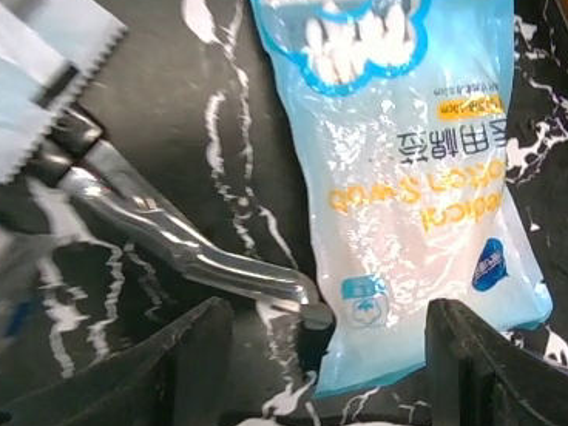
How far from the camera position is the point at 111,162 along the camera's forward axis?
0.20 metres

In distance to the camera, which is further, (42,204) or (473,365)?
(42,204)

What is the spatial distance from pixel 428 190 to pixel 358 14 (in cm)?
6.1

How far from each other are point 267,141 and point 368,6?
0.06 metres

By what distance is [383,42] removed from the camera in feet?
0.65

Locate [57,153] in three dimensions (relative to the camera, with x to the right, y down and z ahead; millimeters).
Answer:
(-68, -18, 195)

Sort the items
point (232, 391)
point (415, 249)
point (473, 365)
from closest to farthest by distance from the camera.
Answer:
point (473, 365) < point (415, 249) < point (232, 391)

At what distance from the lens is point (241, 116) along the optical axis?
20.7cm

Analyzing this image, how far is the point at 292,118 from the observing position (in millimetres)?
197

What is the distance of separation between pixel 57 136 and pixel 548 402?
0.16 metres

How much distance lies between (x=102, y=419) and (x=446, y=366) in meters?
0.06

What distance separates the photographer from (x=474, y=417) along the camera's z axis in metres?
0.09

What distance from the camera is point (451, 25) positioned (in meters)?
0.20

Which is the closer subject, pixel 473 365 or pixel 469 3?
pixel 473 365

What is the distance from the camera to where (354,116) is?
196mm

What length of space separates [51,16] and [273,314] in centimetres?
11.6

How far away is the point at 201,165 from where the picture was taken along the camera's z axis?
0.21m

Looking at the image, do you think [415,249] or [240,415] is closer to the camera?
[415,249]

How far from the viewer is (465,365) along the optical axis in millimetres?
95

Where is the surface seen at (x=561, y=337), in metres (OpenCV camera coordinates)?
(0.115, 0.052, 0.239)

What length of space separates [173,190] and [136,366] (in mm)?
113

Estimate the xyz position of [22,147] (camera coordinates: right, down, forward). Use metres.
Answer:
(-0.076, -0.019, 0.188)

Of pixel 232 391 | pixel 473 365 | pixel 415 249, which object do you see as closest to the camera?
pixel 473 365
